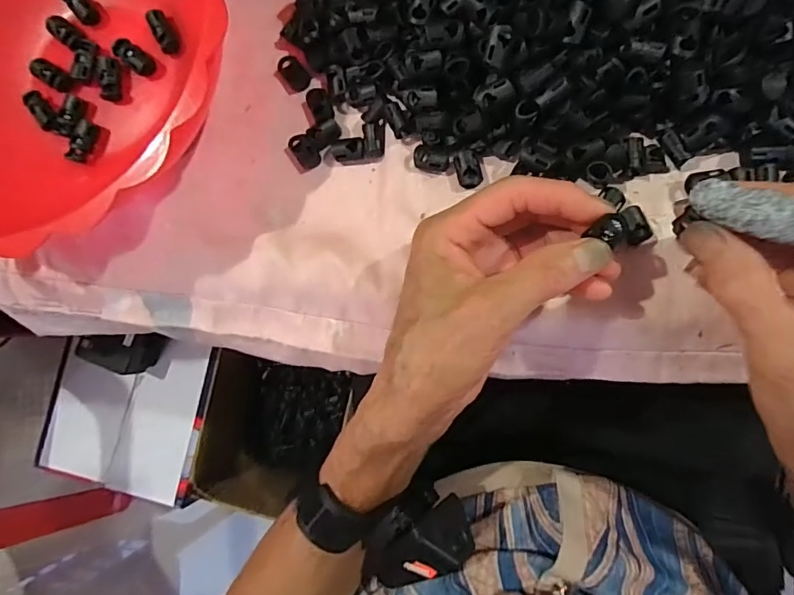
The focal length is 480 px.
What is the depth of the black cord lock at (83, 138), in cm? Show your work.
Opposite edges: (89, 120), (75, 162)
Real size ≈ 2.9 cm
Size in pixels = √((89 − 75)² + (162 − 120)²) = 44 px
Depth = focal length × real size ÷ size in pixels = 480 × 2.9 ÷ 44 = 31.6 cm
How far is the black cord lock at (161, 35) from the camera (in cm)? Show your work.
Opposite edges: (153, 9), (176, 55)
Real size ≈ 3.4 cm
Size in pixels = √((176 − 153)² + (55 − 9)²) = 51 px
Depth = focal length × real size ÷ size in pixels = 480 × 3.4 ÷ 51 = 32.0 cm
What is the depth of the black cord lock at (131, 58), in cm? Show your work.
Opposite edges: (114, 42), (155, 73)
Real size ≈ 3.3 cm
Size in pixels = √((155 − 114)² + (73 − 42)²) = 51 px
Depth = focal length × real size ÷ size in pixels = 480 × 3.3 ÷ 51 = 31.1 cm
